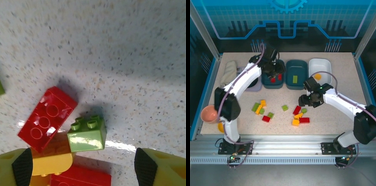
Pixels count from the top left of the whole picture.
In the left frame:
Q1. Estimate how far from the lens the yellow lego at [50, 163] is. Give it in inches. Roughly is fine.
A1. 6 inches

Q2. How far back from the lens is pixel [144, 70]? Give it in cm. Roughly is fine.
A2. 16 centimeters

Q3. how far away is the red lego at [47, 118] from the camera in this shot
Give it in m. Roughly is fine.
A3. 0.16 meters

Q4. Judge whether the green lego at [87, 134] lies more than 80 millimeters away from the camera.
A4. yes

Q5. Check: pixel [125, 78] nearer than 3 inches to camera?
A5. no

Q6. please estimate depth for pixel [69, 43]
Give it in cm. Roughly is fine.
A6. 16 centimeters

